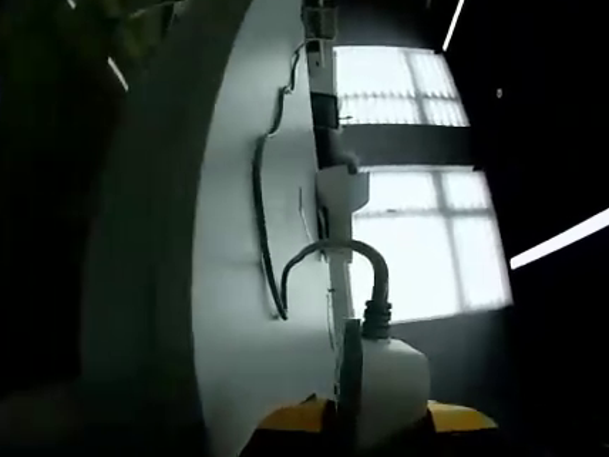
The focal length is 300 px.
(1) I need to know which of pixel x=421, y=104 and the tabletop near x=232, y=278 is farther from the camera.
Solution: pixel x=421, y=104
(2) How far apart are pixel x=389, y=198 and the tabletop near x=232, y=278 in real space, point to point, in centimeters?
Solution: 327.2
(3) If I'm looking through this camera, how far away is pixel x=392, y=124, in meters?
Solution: 3.553
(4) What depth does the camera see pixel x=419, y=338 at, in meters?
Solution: 2.776
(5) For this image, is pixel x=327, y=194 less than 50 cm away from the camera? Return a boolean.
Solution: false
